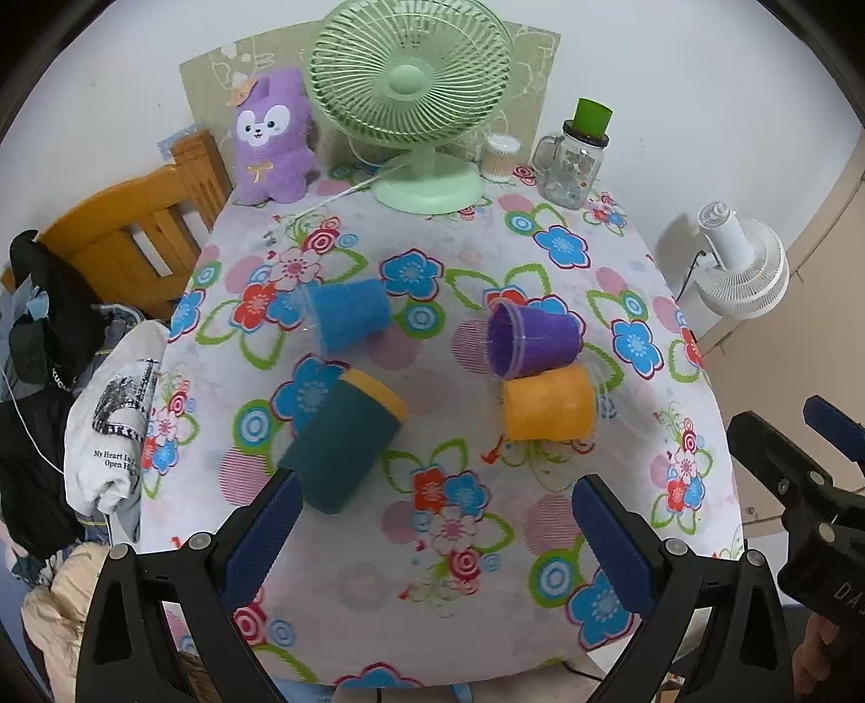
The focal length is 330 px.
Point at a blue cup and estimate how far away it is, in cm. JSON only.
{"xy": [346, 311], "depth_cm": 29.5}
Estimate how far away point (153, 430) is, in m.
0.283
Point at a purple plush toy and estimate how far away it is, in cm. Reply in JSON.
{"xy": [274, 118], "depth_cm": 33.5}
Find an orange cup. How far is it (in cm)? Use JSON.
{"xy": [554, 404], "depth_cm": 26.5}
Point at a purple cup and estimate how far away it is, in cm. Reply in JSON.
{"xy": [527, 340], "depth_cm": 27.7}
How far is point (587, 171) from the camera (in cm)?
40.9
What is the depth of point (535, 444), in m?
0.310
